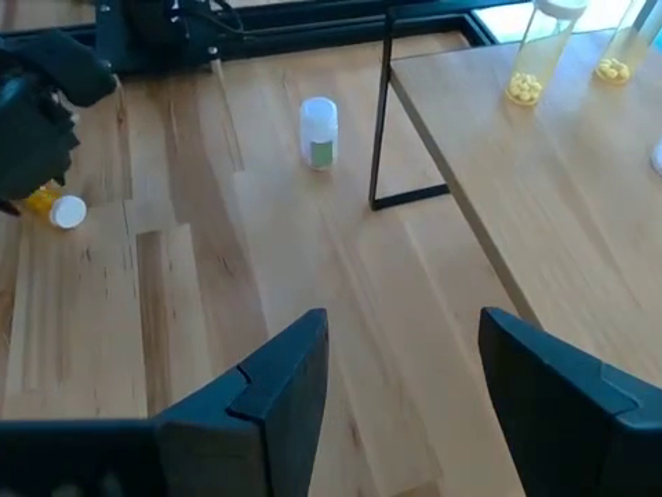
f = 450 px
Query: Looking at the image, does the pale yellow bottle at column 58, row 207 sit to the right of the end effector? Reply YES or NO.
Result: NO
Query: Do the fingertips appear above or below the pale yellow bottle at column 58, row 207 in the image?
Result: below
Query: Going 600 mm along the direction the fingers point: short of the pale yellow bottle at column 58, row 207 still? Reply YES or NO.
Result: NO
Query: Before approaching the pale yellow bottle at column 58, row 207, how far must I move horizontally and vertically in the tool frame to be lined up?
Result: 262 mm left, 39 mm down
